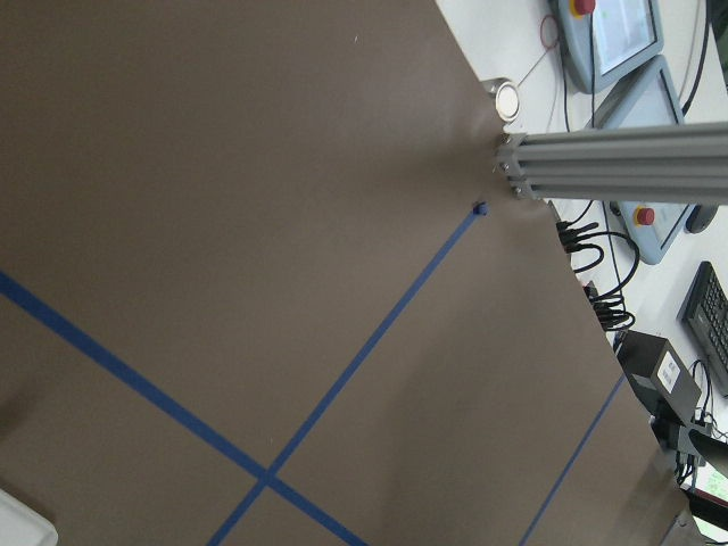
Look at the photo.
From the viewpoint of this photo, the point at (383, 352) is 48.9 cm away.
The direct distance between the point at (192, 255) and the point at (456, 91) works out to 28.8 cm.
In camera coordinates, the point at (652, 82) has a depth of 83.6 cm.
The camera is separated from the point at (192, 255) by 37.2 cm.
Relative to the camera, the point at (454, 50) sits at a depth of 48.6 cm.
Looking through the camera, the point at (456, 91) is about 49.5 cm away.
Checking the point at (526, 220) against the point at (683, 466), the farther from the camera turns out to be the point at (683, 466).
